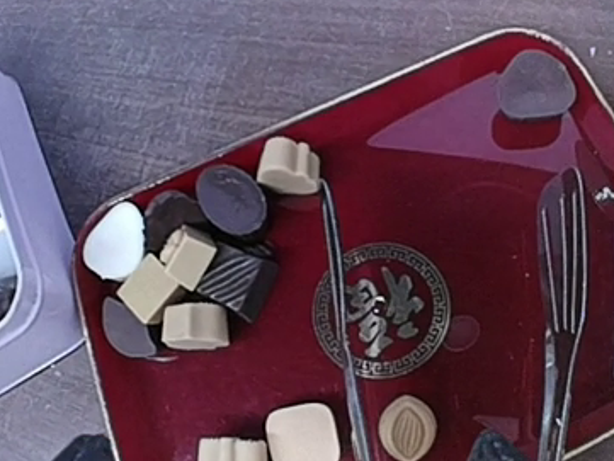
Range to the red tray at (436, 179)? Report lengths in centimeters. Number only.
23.6

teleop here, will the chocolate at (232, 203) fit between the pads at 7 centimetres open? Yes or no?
Yes

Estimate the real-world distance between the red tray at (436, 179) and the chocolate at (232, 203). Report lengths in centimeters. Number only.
8.6

